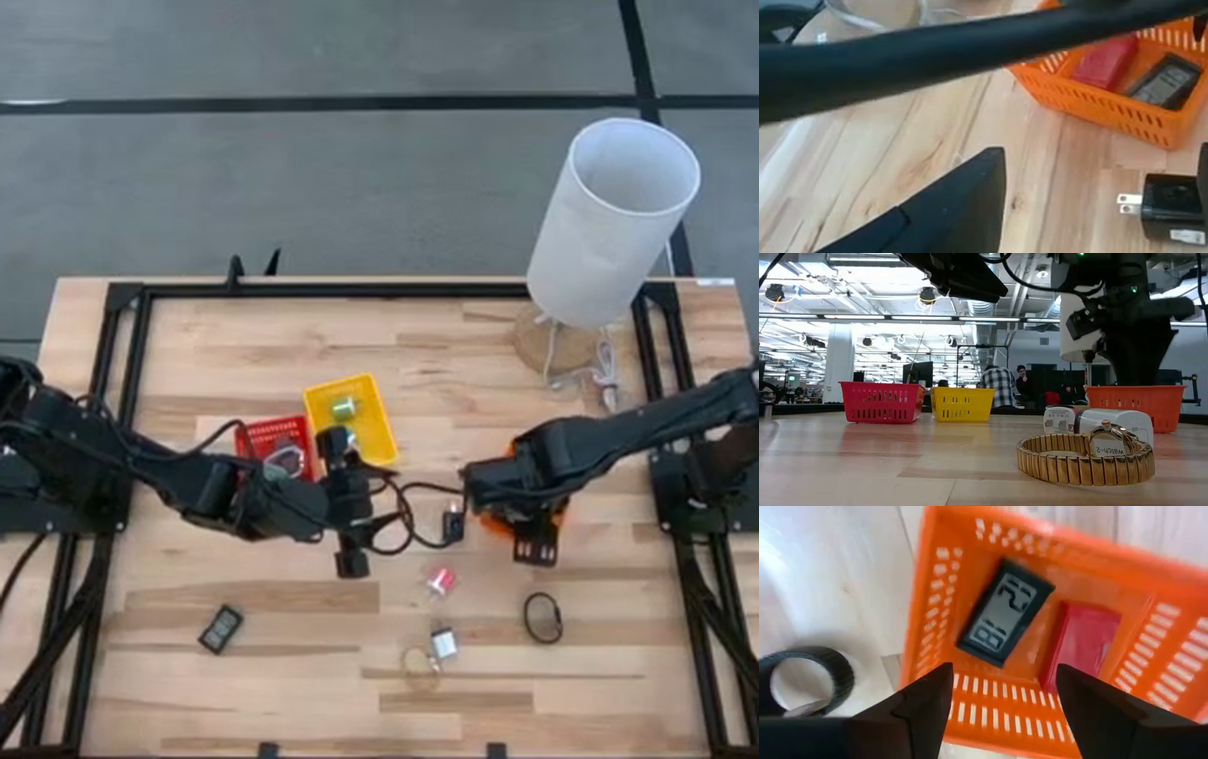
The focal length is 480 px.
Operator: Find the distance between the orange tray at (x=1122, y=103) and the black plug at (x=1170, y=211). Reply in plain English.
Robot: The distance is about 2.8 inches.
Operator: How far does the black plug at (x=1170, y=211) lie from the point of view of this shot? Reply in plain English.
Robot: That's 9.9 inches.
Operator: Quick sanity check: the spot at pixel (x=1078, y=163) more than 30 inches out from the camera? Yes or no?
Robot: No.
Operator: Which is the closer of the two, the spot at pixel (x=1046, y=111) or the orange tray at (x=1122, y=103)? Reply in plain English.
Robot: Looks like the orange tray at (x=1122, y=103).
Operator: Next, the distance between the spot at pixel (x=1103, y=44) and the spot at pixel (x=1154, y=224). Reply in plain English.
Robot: It comes to 6.6 inches.
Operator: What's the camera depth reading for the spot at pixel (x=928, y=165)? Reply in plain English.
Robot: The camera is 15.3 inches from the spot at pixel (x=928, y=165).
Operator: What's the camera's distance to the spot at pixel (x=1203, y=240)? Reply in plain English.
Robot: It's 10.0 inches away.
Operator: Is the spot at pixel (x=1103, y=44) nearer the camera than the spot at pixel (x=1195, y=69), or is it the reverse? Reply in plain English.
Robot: The spot at pixel (x=1195, y=69) is nearer.
